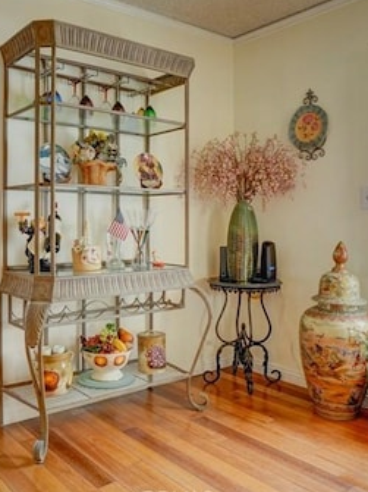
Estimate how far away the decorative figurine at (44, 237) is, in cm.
261.0
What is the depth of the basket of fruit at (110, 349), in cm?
278.7
